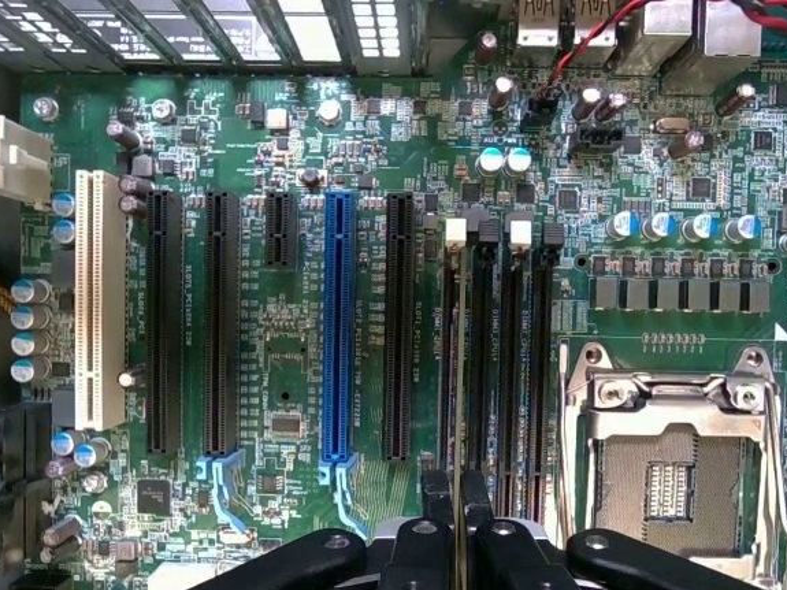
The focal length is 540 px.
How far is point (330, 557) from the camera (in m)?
0.097
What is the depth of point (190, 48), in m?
0.173
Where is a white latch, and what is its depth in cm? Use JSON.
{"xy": [456, 233], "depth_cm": 16.8}
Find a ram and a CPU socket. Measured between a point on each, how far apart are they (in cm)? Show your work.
Ram: at (456, 370), depth ≈ 18.2 cm
CPU socket: at (669, 467), depth ≈ 18.5 cm
Difference in the image plane ≈ 8.2 cm
Depth difference = 18.5 - 18.2 = 0.3 cm
Total distance = sqrt(difference in the image plane^2 + depth difference^2) = sqrt(8.2^2 + 0.3^2) = 8.2 cm
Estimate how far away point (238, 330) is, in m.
0.189
